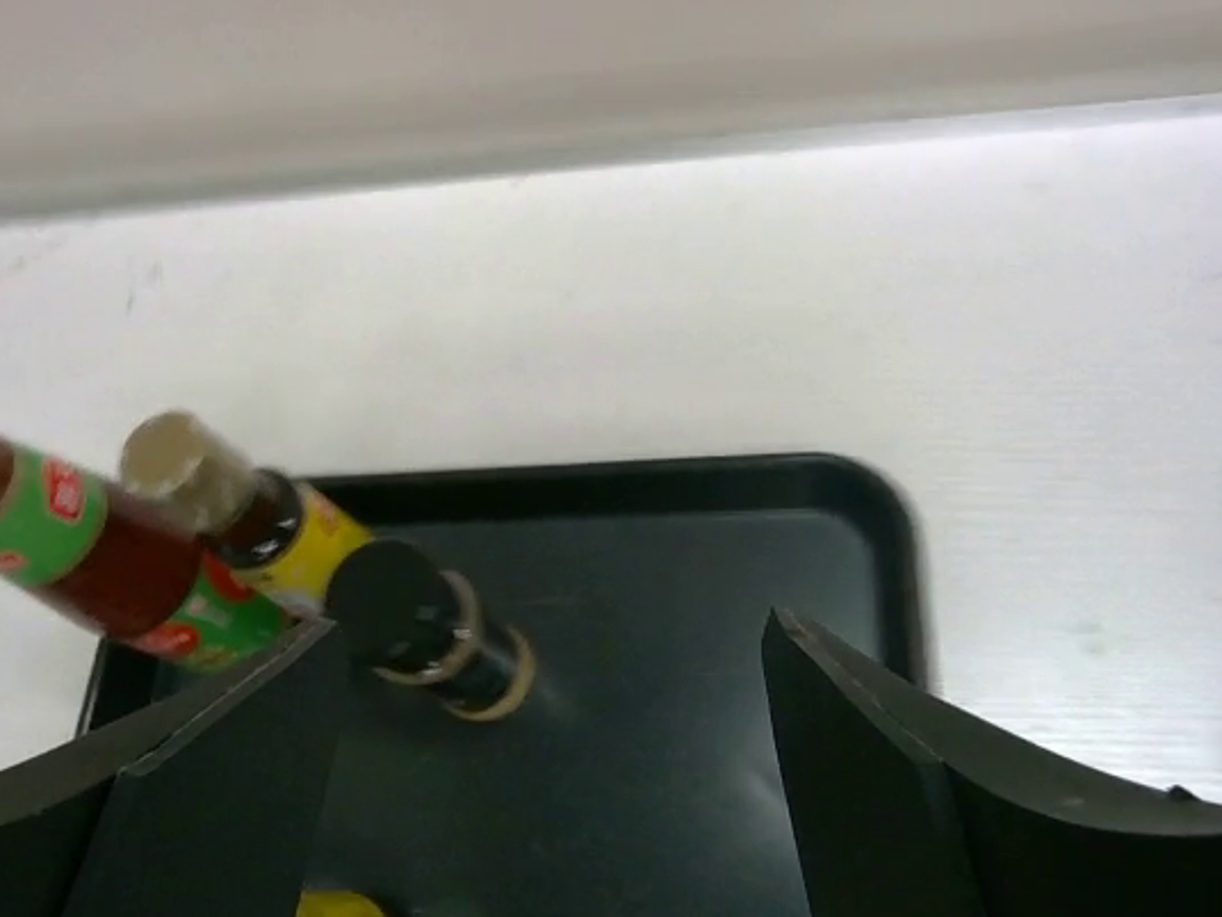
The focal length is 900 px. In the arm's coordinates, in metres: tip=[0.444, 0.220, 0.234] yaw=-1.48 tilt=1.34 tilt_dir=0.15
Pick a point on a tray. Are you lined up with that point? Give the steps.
Tray: at (587, 854)
Where the gripper would land if it went straight down: (700, 813)
Gap right in the image ~ -0.043 m
Gap up in the image ~ -0.012 m
Image right, in the arm's axes = (cos(yaw), sin(yaw)) = (cos(-1.48), sin(-1.48)) = (0.091, -0.996)
Image up, in the arm's axes = (-sin(yaw), cos(yaw)) = (0.996, 0.091)
Move = gap right * image right + gap up * image up = -0.043 * (0.091, -0.996) + (-0.012) * (0.996, 0.091) = (-0.016, 0.042) m
Target = tip + move = (0.444, 0.220) + (-0.016, 0.042) = (0.428, 0.262) m
Length of the move = sqrt((-0.016)**2 + 0.042**2) = 0.045 m
Lined up (within 0.02 m)? 0.045 >= 0.02, so no
